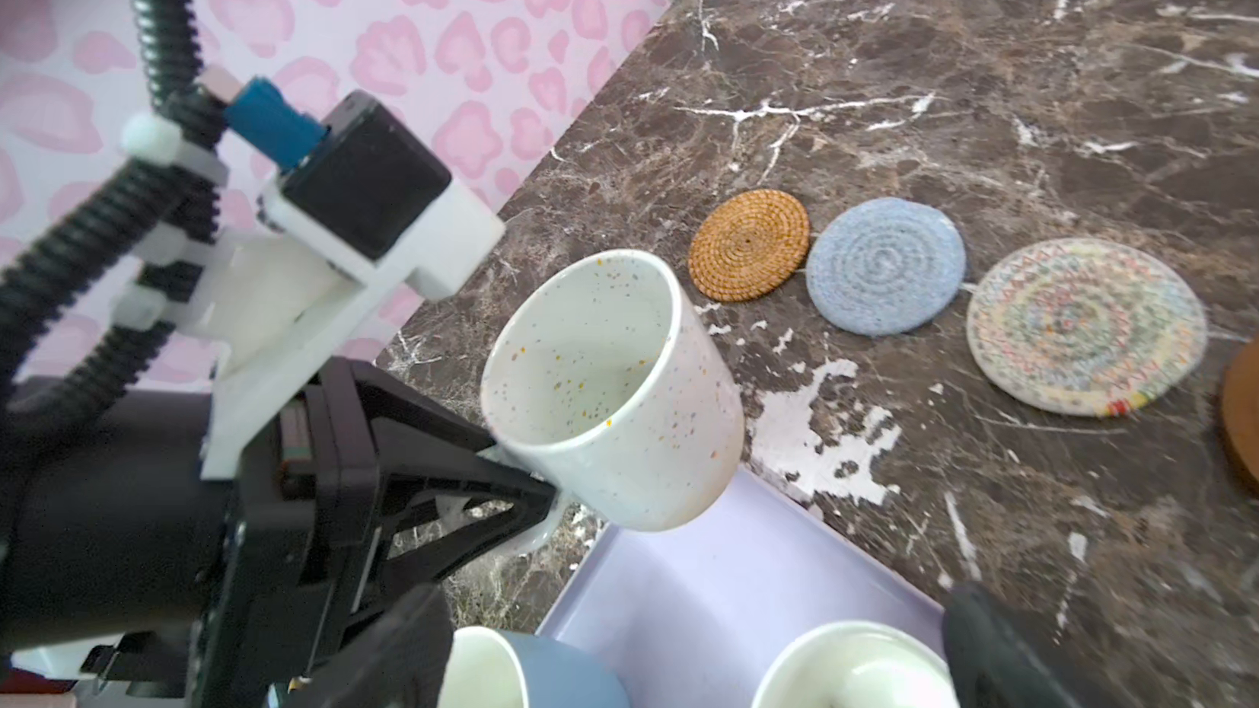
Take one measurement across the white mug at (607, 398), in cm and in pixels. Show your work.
True size ≈ 11.5 cm
Endpoints: (543, 284), (679, 524)
Apparent size = sqrt((679 - 543)^2 + (524 - 284)^2) = 276 px
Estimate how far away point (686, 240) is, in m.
0.47
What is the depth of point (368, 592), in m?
0.16
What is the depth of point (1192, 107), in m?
0.32
